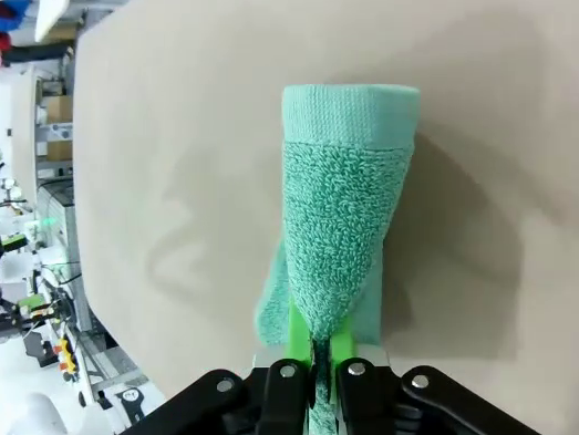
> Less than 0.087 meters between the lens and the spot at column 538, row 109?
no
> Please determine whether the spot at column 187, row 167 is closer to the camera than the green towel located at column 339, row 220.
no
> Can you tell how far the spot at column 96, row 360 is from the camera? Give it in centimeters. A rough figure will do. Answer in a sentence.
In this image, the depth of the spot at column 96, row 360 is roughly 202 centimeters.
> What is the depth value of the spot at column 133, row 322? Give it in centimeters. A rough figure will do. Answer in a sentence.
The estimated depth of the spot at column 133, row 322 from the camera is 62 centimeters.
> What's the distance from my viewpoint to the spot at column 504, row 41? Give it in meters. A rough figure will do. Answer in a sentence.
Measured from the camera, the spot at column 504, row 41 is 0.17 meters away.
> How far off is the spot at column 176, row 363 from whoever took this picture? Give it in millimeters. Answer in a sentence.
The spot at column 176, row 363 appears at a camera distance of 514 millimeters.
